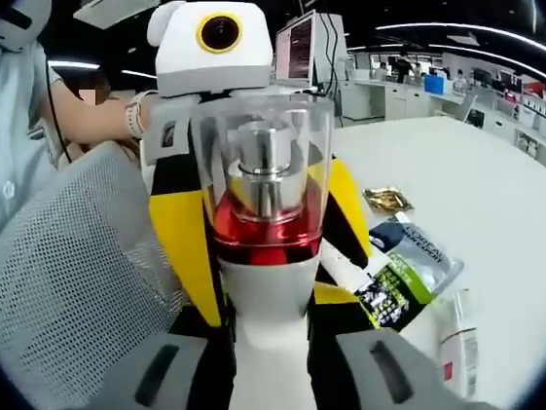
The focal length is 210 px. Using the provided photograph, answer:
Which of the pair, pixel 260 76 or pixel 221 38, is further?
pixel 260 76

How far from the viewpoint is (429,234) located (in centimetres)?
19.3

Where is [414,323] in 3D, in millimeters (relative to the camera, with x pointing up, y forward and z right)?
(-102, 121, 118)

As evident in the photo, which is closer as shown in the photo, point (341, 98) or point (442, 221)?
point (442, 221)

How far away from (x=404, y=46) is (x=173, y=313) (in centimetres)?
581.2

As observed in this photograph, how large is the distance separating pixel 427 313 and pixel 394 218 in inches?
5.22

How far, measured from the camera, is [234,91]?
122 mm

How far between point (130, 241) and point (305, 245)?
0.718 feet

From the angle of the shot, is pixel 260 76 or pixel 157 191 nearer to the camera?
pixel 157 191

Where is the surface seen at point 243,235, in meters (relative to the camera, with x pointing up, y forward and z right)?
(-0.010, 0.066, -0.009)

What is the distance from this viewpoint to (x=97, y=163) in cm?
17.1

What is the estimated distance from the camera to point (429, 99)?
1.636m

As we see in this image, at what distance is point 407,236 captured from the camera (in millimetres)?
199

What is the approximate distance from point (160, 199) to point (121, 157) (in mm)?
211

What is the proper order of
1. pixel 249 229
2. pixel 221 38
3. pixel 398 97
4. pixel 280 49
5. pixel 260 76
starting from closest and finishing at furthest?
pixel 249 229, pixel 221 38, pixel 260 76, pixel 280 49, pixel 398 97

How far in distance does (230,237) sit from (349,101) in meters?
3.739

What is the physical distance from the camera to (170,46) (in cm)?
8.3

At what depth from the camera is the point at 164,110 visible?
4.16 inches

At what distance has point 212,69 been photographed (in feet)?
0.337

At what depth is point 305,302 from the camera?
0.087m

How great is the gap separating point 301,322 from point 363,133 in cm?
55.0

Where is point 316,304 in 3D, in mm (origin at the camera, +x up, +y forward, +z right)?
(-44, 82, 19)

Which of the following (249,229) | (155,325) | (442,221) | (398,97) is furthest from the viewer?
(398,97)
